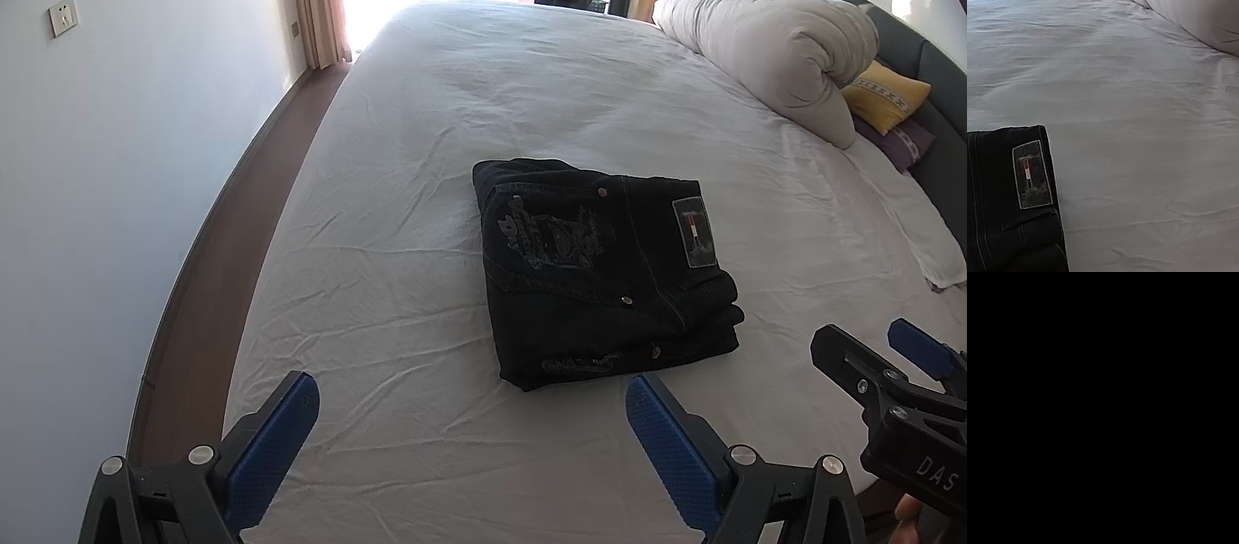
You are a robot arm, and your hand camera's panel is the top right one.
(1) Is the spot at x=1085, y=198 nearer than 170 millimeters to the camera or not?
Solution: No
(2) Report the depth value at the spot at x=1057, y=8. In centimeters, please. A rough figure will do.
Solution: Roughly 109 centimeters
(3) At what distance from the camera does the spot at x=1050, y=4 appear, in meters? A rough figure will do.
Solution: Roughly 1.14 meters
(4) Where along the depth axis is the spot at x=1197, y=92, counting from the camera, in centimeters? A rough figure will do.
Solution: Roughly 66 centimeters
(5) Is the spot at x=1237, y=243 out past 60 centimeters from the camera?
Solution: No
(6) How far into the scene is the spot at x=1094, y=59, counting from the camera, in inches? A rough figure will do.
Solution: Roughly 28 inches
